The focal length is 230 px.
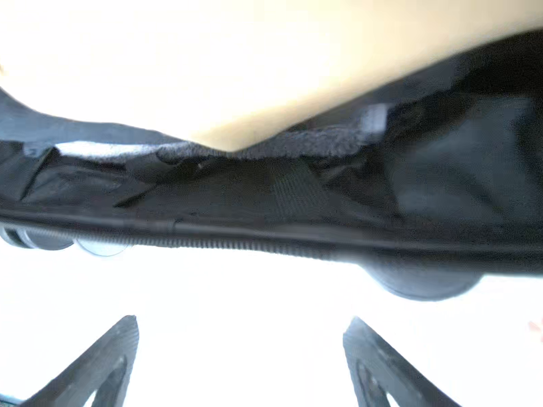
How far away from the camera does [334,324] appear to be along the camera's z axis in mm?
185

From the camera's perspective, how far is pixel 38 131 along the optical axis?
0.10 m

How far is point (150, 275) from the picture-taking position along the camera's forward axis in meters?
0.21

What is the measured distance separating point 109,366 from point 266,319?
14.2cm

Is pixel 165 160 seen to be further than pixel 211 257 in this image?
No

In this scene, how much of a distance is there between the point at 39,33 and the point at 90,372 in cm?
10.6

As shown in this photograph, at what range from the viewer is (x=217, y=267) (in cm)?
19.7

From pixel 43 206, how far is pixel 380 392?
0.17m

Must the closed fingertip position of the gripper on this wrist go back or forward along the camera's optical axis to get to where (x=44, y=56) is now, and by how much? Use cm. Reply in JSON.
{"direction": "back", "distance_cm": 2.2}

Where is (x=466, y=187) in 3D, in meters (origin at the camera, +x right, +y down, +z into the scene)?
(0.064, -0.005, 0.085)

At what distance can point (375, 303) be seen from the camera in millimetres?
177

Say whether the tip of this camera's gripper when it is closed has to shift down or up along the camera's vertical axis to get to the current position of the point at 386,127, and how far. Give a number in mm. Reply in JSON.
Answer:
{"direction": "up", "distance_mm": 79}

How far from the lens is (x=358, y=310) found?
18.0 cm

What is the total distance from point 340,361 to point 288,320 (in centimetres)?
4.8

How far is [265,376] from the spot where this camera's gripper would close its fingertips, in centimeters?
14.4

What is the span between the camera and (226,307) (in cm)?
20.1

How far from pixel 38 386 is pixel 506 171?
50.2 cm

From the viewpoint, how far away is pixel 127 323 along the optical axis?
81 millimetres

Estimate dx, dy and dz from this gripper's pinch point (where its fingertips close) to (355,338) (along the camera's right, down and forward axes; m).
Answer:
(0.044, -0.001, -0.004)

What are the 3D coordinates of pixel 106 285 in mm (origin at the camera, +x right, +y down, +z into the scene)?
(-178, 83, 226)

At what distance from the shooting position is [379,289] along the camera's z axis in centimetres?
17.5

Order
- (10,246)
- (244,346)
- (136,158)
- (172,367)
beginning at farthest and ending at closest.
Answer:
(10,246) > (172,367) > (244,346) > (136,158)

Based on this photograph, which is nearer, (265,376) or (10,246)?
(265,376)

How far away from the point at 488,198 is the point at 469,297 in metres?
0.12

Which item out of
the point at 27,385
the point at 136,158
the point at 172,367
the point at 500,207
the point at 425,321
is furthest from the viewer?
the point at 27,385

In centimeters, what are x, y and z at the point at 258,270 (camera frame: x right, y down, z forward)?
(-1.2, 5.2, 19.1)

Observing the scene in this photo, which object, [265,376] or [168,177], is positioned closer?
[168,177]
